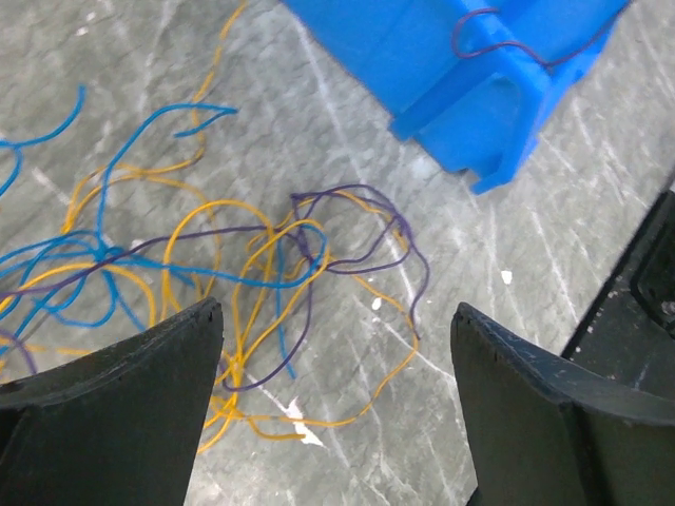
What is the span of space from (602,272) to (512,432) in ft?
1.07

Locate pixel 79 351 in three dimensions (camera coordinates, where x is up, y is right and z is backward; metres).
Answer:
(-0.049, -0.128, -0.229)

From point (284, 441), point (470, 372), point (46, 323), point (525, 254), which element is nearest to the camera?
point (470, 372)

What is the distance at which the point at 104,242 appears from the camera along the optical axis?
0.24 meters

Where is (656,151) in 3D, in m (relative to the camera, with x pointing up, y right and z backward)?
(0.095, 0.298, -0.410)

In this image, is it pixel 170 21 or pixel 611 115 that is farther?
pixel 611 115

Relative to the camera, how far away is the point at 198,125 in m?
0.27

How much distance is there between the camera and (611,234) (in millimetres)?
372

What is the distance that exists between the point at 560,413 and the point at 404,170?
0.26 meters

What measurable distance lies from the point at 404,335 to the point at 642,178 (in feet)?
0.93

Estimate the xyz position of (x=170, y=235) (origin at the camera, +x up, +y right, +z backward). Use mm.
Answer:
(9, -91, -252)

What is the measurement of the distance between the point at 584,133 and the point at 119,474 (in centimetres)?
41.2

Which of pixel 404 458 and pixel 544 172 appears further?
pixel 544 172

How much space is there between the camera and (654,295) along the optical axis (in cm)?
36.6

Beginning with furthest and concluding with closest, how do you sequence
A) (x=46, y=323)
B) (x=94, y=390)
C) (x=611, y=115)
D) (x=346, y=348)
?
(x=611, y=115) > (x=346, y=348) > (x=46, y=323) > (x=94, y=390)

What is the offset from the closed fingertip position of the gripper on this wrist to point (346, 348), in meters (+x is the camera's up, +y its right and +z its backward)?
(-0.040, 0.006, -0.127)

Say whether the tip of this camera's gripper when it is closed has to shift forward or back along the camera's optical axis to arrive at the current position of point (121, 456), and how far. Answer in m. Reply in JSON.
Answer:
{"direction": "back", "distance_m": 0.063}

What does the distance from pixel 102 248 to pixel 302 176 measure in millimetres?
118

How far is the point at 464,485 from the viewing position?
290 millimetres

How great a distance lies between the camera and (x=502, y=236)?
1.087 ft

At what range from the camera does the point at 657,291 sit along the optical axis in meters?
0.37

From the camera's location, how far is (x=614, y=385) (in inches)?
3.23

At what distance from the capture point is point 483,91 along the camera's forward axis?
0.23 meters

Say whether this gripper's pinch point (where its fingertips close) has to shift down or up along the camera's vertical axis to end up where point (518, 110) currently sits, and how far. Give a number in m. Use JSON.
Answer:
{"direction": "up", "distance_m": 0.091}

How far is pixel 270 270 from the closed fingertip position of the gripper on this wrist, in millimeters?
125

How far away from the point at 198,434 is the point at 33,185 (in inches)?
6.97

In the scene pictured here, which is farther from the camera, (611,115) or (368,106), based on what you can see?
(611,115)
